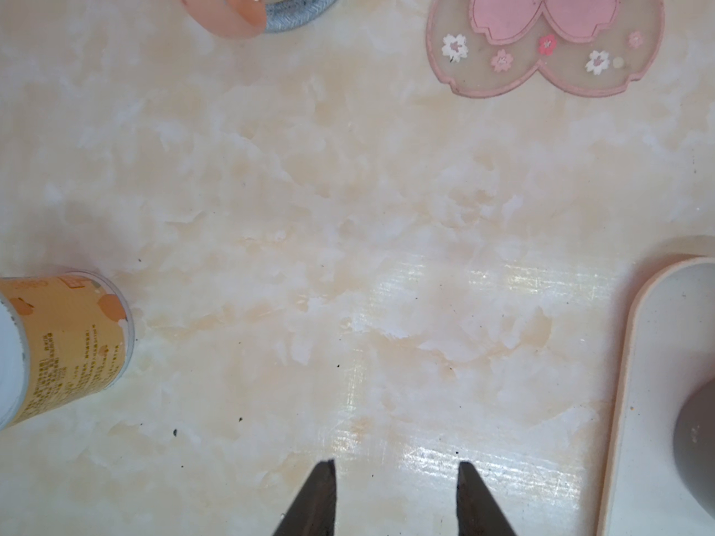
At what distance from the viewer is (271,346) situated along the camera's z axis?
0.228 m

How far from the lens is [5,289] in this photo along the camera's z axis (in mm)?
198

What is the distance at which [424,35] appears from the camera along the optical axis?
0.202 metres

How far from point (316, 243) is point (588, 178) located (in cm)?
15.2

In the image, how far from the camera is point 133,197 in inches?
9.66

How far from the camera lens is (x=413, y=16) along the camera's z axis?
20.3cm

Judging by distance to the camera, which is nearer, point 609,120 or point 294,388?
point 609,120

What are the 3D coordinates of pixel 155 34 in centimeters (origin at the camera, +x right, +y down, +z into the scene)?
(-12.1, -13.3, 23.9)

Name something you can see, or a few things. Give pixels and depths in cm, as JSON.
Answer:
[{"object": "small orange can", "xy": [15, 352], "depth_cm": 19.1}, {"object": "blue-grey coaster", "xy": [325, 0], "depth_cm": 20.9}]

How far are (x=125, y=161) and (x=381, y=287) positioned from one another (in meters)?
0.175

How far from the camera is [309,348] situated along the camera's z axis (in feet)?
0.730

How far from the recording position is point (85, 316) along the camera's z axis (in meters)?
0.222

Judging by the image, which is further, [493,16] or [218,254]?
[218,254]

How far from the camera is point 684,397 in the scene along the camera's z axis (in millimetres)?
174

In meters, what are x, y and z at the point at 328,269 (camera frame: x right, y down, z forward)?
(-0.016, 0.001, 0.218)

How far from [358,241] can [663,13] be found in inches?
7.55

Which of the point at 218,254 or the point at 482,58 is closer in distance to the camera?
the point at 482,58

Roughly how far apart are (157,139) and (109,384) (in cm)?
14.5
